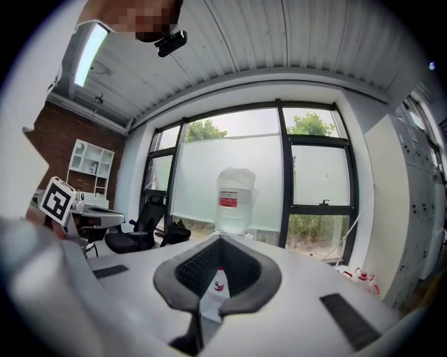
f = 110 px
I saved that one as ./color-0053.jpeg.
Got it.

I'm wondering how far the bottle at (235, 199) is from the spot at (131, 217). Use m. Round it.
roughly 2.2 m
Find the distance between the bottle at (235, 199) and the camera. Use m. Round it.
roughly 0.6 m
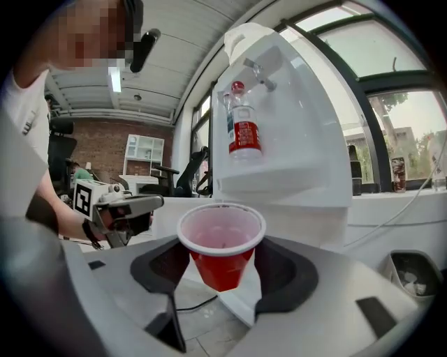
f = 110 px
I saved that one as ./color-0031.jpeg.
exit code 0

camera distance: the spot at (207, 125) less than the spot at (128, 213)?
no
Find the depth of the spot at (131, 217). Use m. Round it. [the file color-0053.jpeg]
roughly 1.6 m
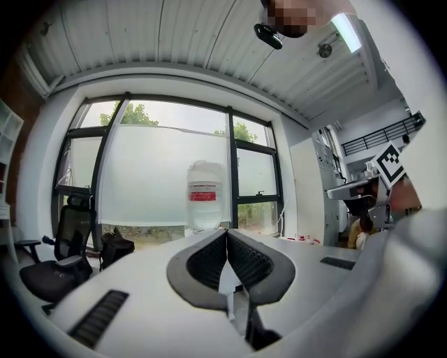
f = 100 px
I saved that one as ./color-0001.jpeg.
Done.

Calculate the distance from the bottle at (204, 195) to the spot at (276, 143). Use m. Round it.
roughly 1.7 m
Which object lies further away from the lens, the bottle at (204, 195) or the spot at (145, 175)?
the spot at (145, 175)
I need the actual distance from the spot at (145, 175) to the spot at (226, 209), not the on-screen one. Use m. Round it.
roughly 1.0 m
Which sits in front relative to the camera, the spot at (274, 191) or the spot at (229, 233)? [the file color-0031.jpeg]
the spot at (229, 233)
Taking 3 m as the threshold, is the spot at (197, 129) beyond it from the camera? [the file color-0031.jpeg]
no
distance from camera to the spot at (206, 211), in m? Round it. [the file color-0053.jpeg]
roughly 1.4 m
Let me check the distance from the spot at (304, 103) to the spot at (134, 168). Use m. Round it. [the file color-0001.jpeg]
roughly 3.1 m
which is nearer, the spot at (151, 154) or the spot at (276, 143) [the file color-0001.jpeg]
the spot at (151, 154)
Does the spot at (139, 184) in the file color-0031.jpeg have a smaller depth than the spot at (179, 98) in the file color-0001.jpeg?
no
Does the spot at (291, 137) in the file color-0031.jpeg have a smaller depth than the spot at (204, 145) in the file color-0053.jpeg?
yes
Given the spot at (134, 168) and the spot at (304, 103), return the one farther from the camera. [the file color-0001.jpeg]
the spot at (304, 103)
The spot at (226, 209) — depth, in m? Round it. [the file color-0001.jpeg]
roughly 1.3 m
